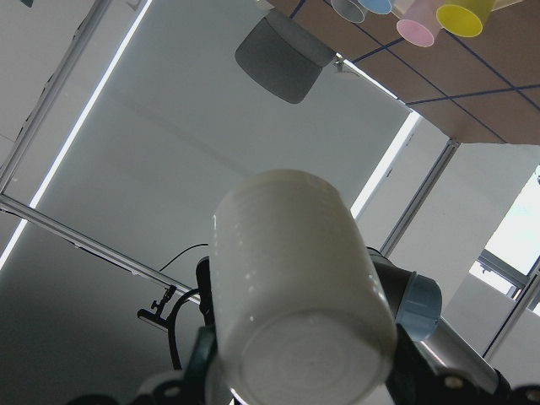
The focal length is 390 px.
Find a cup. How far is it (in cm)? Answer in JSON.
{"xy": [464, 17], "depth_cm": 63.8}
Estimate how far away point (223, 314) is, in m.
0.13
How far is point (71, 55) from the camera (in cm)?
111.6
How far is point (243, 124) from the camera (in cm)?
237.8
